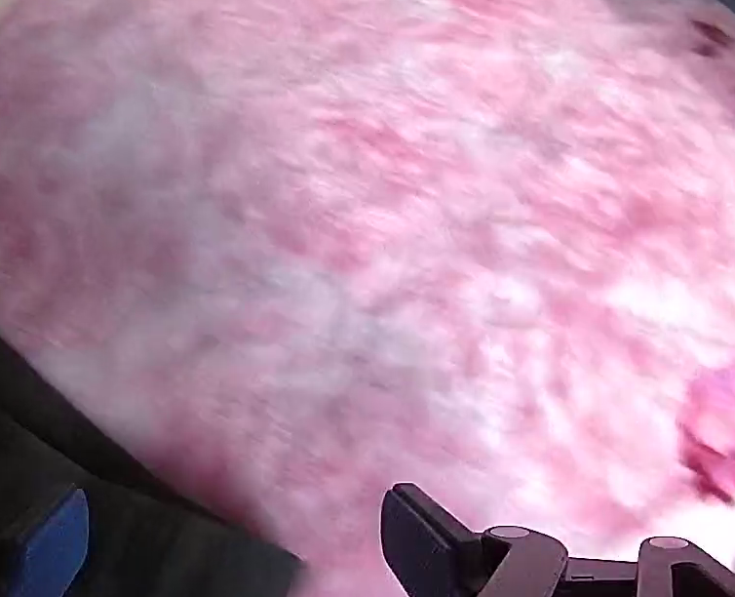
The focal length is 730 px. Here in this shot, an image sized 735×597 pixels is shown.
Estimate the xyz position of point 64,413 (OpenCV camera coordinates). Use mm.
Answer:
(-100, 39, 224)

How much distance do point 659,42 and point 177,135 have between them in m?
0.232

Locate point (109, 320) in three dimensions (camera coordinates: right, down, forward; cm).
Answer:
(-9.3, 0.8, 24.9)

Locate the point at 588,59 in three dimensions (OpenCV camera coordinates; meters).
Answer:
(0.105, -0.108, 0.311)

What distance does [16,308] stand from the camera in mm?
251

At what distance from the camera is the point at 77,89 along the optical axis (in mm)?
307

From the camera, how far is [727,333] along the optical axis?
9.69 inches

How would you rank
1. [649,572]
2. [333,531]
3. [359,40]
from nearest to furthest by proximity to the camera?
[649,572], [333,531], [359,40]

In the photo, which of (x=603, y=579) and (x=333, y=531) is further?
(x=333, y=531)

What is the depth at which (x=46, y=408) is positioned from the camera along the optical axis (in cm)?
22.3

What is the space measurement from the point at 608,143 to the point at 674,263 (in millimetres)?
59

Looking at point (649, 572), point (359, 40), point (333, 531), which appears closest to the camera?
point (649, 572)

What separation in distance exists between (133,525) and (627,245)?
0.656 ft

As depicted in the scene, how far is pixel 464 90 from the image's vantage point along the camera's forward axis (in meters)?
0.301

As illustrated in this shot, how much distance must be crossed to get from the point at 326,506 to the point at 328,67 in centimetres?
19.0

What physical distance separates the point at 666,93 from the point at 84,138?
10.30 inches

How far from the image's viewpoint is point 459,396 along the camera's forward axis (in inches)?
9.25

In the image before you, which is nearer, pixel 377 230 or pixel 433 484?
pixel 433 484

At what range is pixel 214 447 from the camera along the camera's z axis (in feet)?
0.744

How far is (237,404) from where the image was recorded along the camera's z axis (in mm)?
234

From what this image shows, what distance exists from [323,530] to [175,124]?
0.590 ft

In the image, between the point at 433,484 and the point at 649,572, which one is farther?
the point at 433,484

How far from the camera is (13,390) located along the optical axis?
225 mm
